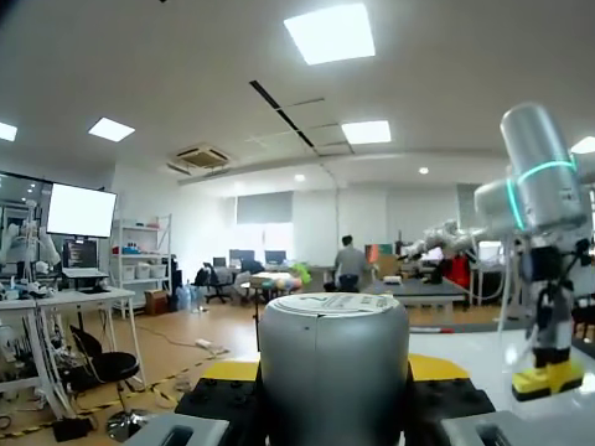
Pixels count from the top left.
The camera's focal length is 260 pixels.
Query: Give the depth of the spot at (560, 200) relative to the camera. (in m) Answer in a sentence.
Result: The estimated depth of the spot at (560, 200) from the camera is 0.19 metres.
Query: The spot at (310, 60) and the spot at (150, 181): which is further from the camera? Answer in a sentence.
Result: Looking at the spot at (310, 60) and the spot at (150, 181), the one further back is the spot at (150, 181).
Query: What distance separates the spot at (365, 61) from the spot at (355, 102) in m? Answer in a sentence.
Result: The straight-line distance between the spot at (365, 61) and the spot at (355, 102) is 0.69 metres.
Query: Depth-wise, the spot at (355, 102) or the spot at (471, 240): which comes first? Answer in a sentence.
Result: Depth-wise, of the spot at (355, 102) and the spot at (471, 240), the nearer is the spot at (471, 240).
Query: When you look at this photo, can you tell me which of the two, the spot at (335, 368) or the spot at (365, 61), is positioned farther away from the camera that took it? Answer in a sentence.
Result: Comparing how far the spot at (335, 368) and the spot at (365, 61) are from the camera, the farther is the spot at (365, 61).
